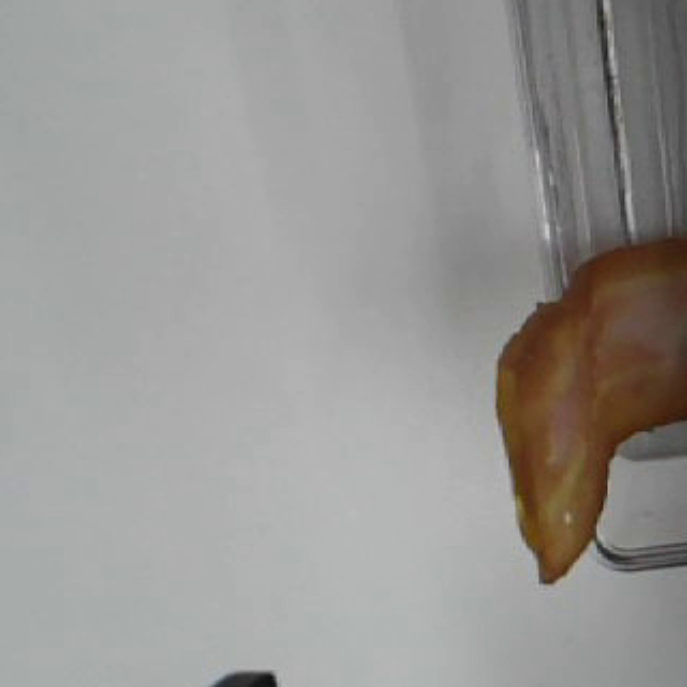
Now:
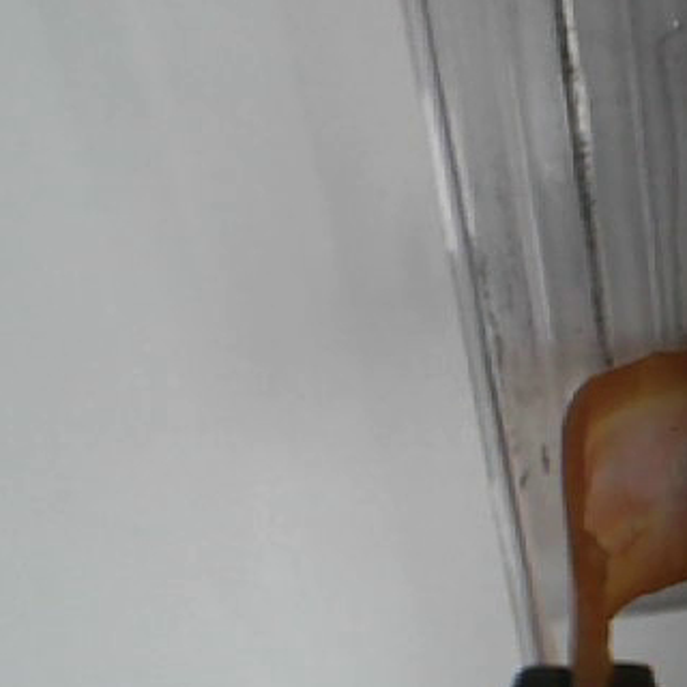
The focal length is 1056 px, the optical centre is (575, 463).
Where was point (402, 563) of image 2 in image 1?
[464, 419]
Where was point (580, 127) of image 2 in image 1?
[611, 64]
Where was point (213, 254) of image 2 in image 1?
[332, 162]
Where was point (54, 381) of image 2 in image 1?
[203, 262]
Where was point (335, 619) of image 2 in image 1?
[409, 467]
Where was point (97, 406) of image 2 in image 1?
[234, 284]
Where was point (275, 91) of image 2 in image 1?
[387, 36]
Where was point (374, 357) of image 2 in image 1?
[450, 246]
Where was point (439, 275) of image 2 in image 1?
[502, 180]
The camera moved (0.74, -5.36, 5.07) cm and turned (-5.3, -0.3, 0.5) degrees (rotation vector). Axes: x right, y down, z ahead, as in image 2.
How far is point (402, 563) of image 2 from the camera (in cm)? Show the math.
In image 1: (464, 419)
Lens distortion: small
Corrected for the turn = (464, 419) rotated by (5.3, 0.3, -0.5) degrees = (468, 321)
Parallax in y = 321 − 563 = -242 px
Pixels from centre = 321 − 463 = -142 px
Depth = (focal length × move down − pixels from centre × move ahead) ÷ parallax = (1056 × (-5.36) − (-142) × 5.07) ÷ (-242) = (-5660.16 − (-719.94)) ÷ (-242) = -4940.22 ÷ (-242) = 20.4 cm
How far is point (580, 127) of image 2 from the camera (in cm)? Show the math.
In image 1: (611, 64)
Lens distortion: small
Corrected for the turn = (611, 64) rotated by (5.3, 0.3, -0.5) degrees = (614, -52)
Parallax in y = -52 − 127 = -179 px
Pixels from centre = -52 − 463 = -515 px
Depth = (focal length × move down − pixels from centre × move ahead) ÷ parallax = (1056 × (-5.36) − (-515) × 5.07) ÷ (-179) = (-5660.16 − (-2611.05)) ÷ (-179) = -3049.11 ÷ (-179) = 17.0 cm
